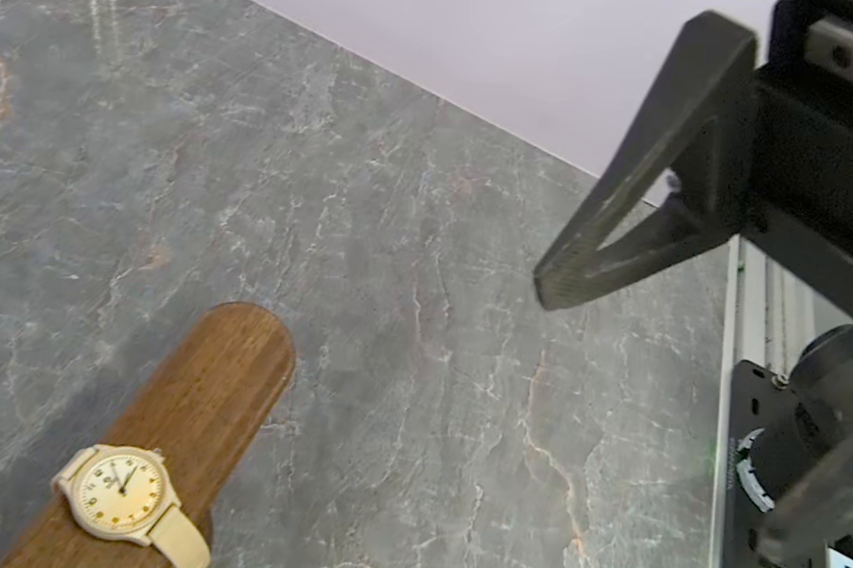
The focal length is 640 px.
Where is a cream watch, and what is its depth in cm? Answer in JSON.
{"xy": [113, 483], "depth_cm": 23.5}
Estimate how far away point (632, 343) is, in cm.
49.9
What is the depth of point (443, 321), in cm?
45.5
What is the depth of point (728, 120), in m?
0.156
